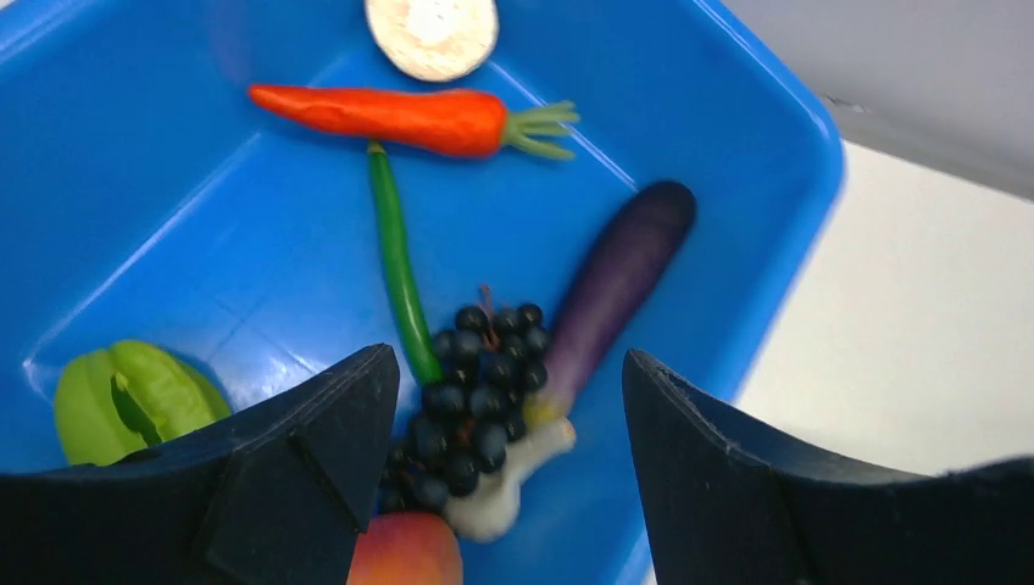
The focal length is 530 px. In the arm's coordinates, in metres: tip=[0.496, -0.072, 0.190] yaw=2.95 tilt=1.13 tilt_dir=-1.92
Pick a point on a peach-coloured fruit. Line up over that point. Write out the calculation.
Peach-coloured fruit: pixel (407, 549)
Going straight down, the gripper lands at: (430, 384)
Error right in the image ≈ -0.011 m
Error up in the image ≈ -0.074 m
Image right, in the arm's axes = (cos(yaw), sin(yaw)) = (cos(2.95), sin(2.95)) = (-0.982, 0.190)
Image up, in the arm's axes = (-sin(yaw), cos(yaw)) = (-0.190, -0.982)
Move = error right × image right + error up × image up = -0.011 × (-0.982, 0.190) + (-0.074) × (-0.190, -0.982) = (0.025, 0.071) m
Goal = tip + move = (0.496, -0.072) + (0.025, 0.071) = (0.521, -0.001) m
Distance to move = √(0.025² + 0.071²) = 0.075 m
Lined up before moving (within 0.02 m)? 0.075 ≥ 0.02, so no
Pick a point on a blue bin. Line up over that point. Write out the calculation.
Blue bin: pixel (188, 238)
Going straight down, the gripper lands at: (430, 384)
Error right in the image ≈ -0.132 m
Error up in the image ≈ 0.077 m
Image right, in the arm's axes = (cos(yaw), sin(yaw)) = (cos(2.95), sin(2.95)) = (-0.982, 0.190)
Image up, in the arm's axes = (-sin(yaw), cos(yaw)) = (-0.190, -0.982)
Move = error right × image right + error up × image up = -0.132 × (-0.982, 0.190) + 0.077 × (-0.190, -0.982) = (0.115, -0.101) m
Goal = tip + move = (0.496, -0.072) + (0.115, -0.101) = (0.611, -0.173) m
Distance to move = √(0.115² + (-0.101)²) = 0.153 m
Lined up before moving (within 0.02 m)? 0.153 ≥ 0.02, so no
